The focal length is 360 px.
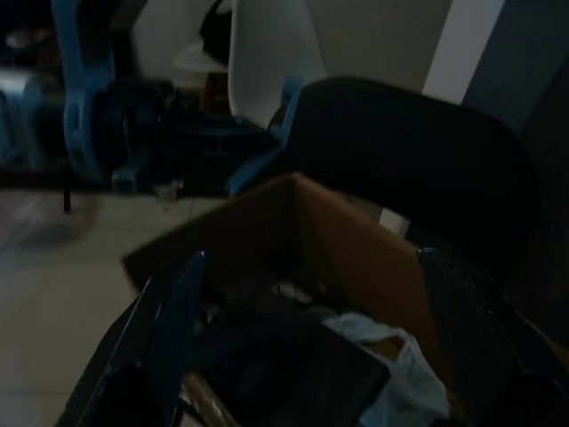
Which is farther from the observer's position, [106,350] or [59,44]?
[59,44]

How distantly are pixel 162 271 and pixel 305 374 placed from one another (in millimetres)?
288

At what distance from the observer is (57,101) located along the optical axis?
187mm

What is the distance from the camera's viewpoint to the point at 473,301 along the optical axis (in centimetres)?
8.0

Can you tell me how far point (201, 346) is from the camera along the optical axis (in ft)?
1.141

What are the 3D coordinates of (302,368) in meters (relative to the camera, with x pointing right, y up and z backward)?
(0.018, -0.153, -0.343)

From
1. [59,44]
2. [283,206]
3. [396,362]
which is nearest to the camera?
[59,44]

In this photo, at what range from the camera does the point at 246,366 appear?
1.120 ft

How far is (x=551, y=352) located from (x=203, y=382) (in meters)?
0.317

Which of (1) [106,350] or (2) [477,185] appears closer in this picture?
(1) [106,350]

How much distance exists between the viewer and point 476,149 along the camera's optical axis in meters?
0.490

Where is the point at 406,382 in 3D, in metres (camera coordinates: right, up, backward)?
(0.142, -0.201, -0.415)

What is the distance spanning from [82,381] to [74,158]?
15.3 cm

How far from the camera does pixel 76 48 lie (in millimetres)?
166

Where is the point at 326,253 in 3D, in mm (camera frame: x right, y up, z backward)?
(72, -75, -599)

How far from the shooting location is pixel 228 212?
522 mm

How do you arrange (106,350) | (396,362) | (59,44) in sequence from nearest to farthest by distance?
(106,350), (59,44), (396,362)

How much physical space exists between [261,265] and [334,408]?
0.348 m

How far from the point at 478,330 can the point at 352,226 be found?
46.2 cm

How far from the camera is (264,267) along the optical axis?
2.131ft

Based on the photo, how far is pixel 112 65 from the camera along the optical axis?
0.619 feet

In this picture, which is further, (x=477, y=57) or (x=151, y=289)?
(x=477, y=57)

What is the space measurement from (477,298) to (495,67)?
566 millimetres
